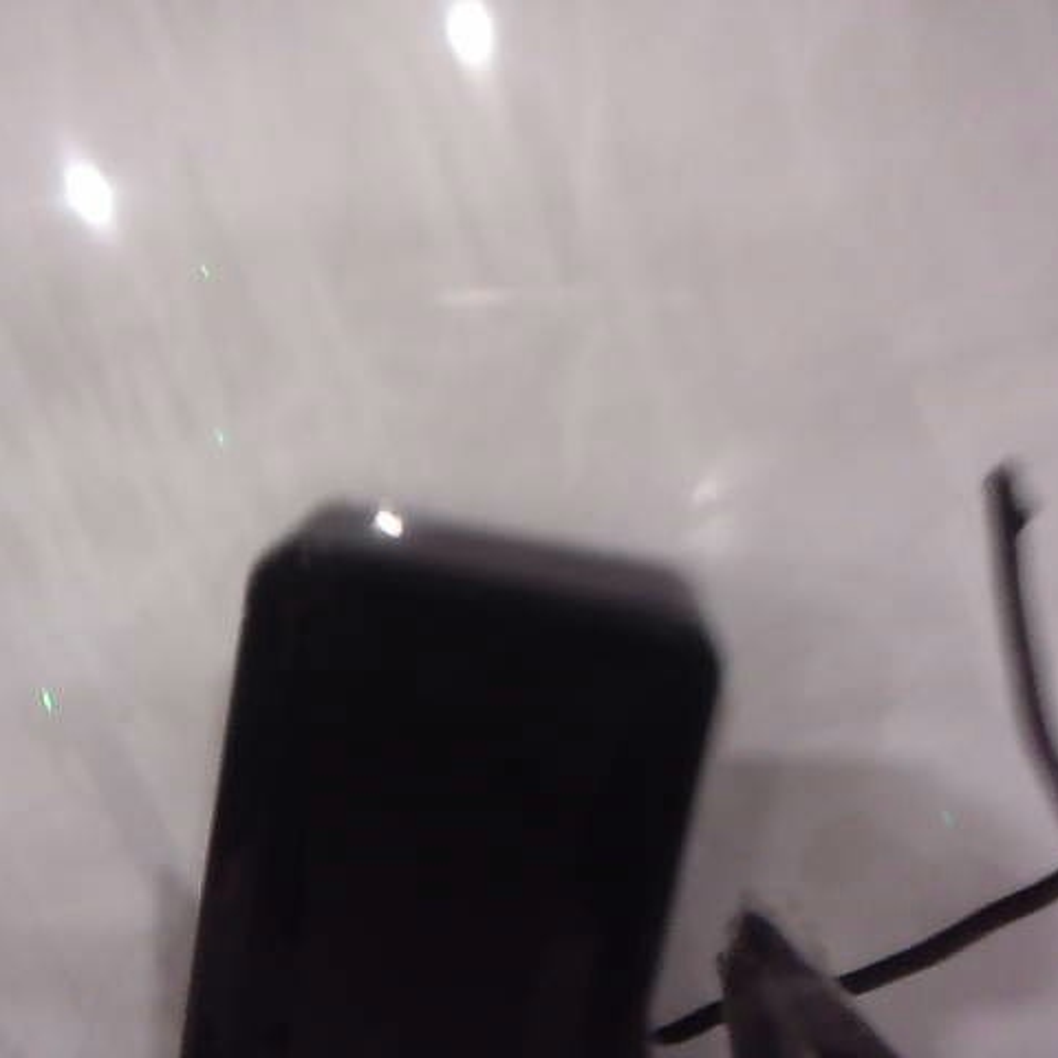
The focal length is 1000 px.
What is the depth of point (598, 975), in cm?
14.0
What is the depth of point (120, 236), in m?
0.133
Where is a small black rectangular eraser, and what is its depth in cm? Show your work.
Pixel: (457, 794)
Edges: (218, 772), (685, 842)
Apparent size = √((685 - 218)² + (842 - 772)²) = 472 px
True size ≈ 6.5 cm
Depth = focal length × true size / apparent size = 1000 × 6.5 / 472 = 13.8 cm
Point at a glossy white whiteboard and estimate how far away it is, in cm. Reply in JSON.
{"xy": [150, 395], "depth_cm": 13.5}
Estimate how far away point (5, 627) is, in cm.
14.4
